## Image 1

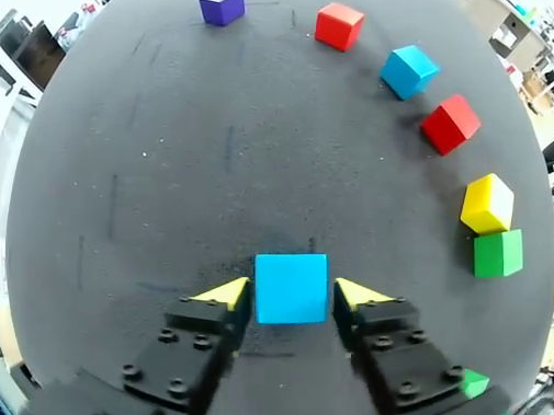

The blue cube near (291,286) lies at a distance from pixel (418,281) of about 8.7cm.
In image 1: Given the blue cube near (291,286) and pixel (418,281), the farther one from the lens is pixel (418,281).
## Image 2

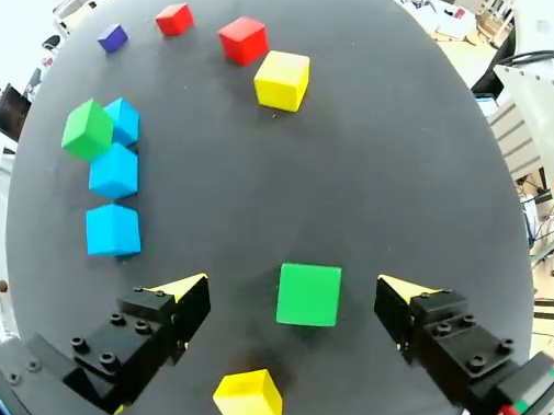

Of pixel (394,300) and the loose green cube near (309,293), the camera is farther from the loose green cube near (309,293).
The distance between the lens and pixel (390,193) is 14.2cm.
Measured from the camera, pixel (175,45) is 19.1cm away.
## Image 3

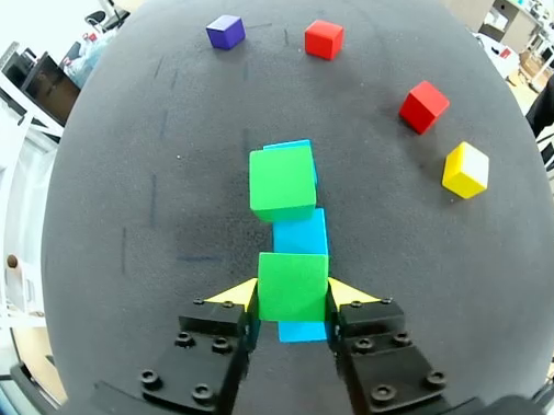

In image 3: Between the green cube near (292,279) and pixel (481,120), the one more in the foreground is the green cube near (292,279).
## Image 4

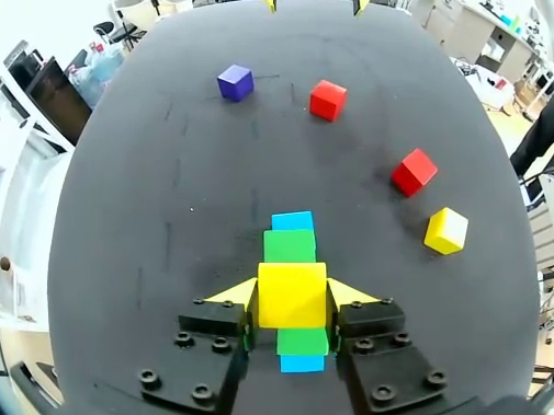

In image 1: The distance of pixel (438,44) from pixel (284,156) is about 24.1cm.
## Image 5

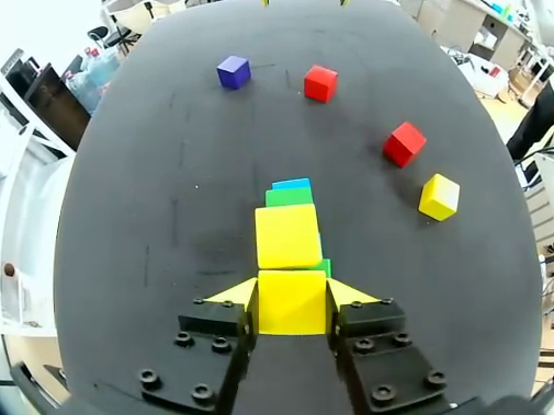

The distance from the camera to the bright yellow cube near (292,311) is 10.4cm.
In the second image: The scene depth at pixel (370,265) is 13.3cm.
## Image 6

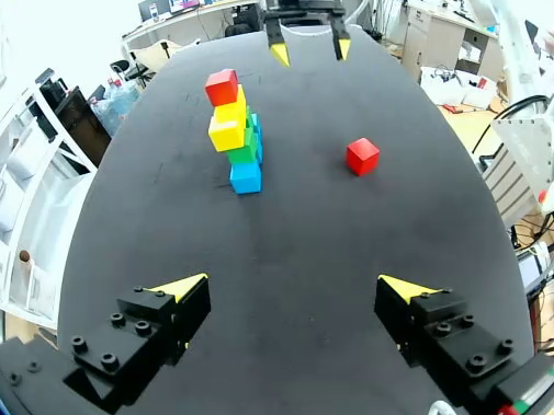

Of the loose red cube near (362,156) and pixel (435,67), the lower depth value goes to the loose red cube near (362,156).
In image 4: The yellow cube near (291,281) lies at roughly 10.6cm from the camera.
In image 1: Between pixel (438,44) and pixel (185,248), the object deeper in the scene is pixel (438,44).
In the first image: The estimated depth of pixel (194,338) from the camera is 6.6cm.
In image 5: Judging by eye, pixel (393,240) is 19.5cm from the camera.
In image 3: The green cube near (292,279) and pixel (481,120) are 26.2cm apart.
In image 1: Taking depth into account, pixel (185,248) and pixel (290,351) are 8.3cm apart.
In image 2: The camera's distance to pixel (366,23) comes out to 18.2cm.
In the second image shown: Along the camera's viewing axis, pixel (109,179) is 12.7cm out.
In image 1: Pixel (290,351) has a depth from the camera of 11.2cm.
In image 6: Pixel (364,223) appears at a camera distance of 24.6cm.
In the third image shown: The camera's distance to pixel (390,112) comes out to 17.6cm.
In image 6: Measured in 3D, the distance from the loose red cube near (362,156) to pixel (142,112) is 49.5cm.
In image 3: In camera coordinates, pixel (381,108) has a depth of 17.8cm.
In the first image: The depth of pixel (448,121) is 11.4cm.
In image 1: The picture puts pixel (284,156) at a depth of 13.6cm.
